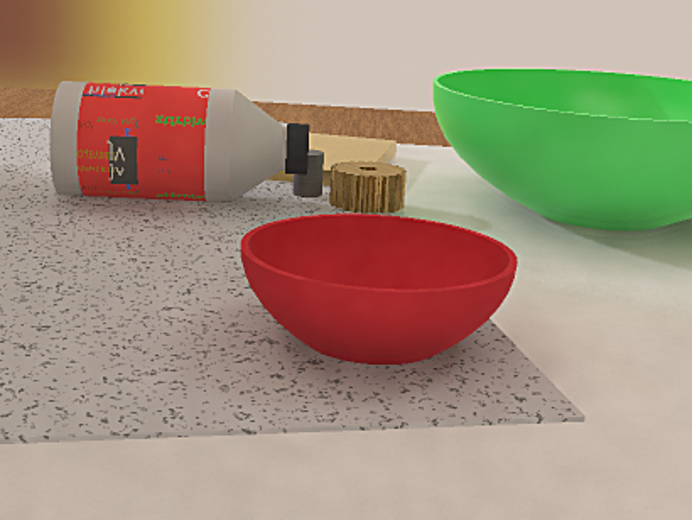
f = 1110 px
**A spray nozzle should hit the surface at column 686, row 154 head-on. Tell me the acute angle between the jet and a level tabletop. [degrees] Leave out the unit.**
15

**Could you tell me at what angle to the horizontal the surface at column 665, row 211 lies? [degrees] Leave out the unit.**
35

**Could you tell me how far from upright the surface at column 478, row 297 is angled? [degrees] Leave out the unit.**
11

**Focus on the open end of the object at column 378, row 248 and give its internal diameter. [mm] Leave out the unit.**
103

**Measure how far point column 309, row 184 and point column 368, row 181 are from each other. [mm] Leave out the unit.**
48

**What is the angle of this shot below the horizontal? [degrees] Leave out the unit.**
17

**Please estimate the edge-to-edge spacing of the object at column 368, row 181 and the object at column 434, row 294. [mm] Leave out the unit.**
152

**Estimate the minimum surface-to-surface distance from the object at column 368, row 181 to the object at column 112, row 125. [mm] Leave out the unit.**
14

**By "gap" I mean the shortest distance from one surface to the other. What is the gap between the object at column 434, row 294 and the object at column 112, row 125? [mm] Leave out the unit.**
148

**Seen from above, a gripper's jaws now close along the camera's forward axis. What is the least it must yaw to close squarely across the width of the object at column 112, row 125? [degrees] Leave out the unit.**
2

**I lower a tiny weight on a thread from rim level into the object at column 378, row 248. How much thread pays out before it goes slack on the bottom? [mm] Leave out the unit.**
36

